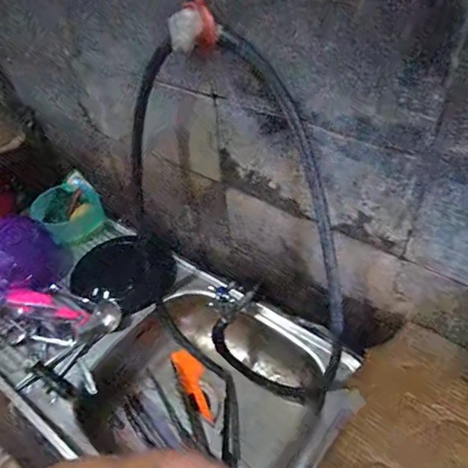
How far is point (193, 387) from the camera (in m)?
0.806
